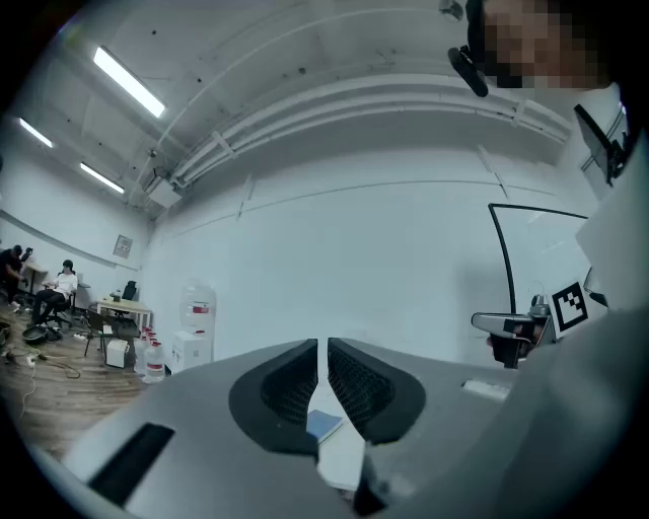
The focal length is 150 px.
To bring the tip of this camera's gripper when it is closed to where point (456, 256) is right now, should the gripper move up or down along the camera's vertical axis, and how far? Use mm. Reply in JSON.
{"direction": "up", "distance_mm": 66}

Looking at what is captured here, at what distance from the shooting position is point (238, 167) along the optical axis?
2.082 meters

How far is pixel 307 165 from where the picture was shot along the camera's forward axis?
4.918 feet

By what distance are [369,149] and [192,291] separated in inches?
85.15

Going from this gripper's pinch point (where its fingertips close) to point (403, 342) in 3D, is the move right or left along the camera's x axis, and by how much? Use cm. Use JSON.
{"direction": "right", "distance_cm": 42.9}

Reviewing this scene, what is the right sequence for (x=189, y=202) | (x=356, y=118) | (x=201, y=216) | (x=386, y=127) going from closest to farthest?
(x=386, y=127) < (x=356, y=118) < (x=201, y=216) < (x=189, y=202)

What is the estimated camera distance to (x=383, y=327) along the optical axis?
0.786 metres

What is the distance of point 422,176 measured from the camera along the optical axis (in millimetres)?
1002

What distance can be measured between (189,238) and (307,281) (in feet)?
7.560

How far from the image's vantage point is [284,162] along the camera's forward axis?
5.473ft

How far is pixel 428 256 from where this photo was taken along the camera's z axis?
82.4 centimetres

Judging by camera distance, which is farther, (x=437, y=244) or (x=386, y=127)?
(x=386, y=127)

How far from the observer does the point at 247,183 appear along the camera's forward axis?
1737 millimetres

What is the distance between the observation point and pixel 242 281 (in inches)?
49.47

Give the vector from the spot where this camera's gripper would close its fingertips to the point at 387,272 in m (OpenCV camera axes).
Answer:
(0.383, 0.027, 0.775)

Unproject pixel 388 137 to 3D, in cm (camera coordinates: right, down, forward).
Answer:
(68.5, -127.2, 127.8)

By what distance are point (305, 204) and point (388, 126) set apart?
1367 millimetres

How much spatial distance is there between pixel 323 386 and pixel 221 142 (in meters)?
2.390

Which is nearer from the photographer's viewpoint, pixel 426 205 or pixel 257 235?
pixel 426 205

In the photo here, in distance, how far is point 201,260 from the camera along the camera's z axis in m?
1.638

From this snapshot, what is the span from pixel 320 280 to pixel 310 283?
7.6 centimetres

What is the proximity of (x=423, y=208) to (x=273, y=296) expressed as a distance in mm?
1256

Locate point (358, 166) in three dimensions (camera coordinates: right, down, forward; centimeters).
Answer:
(32.1, -84.4, 125.6)

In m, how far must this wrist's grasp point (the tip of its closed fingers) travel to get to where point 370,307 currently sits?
0.821

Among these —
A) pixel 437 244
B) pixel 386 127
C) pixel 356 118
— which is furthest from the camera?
pixel 356 118

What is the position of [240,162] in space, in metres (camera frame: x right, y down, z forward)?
(-1.367, -1.604, 2.119)

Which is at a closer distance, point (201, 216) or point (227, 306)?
point (227, 306)
